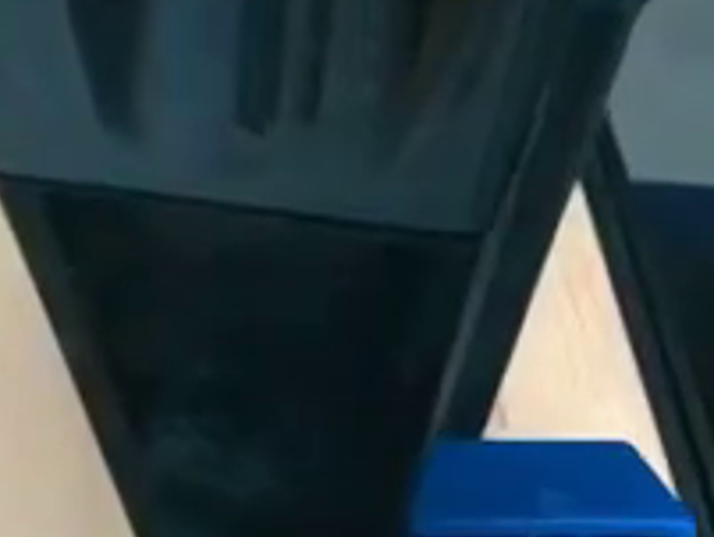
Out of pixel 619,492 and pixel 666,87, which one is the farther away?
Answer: Pixel 666,87 is further.
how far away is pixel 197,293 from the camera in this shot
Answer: That's 0.069 meters.
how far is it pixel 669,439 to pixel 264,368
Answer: Roughly 0.214 meters.
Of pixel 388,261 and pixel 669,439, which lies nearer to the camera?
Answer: Pixel 388,261.
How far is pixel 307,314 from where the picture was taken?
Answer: About 0.069 meters from the camera.
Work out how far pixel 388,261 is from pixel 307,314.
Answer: Just about 0.006 meters.
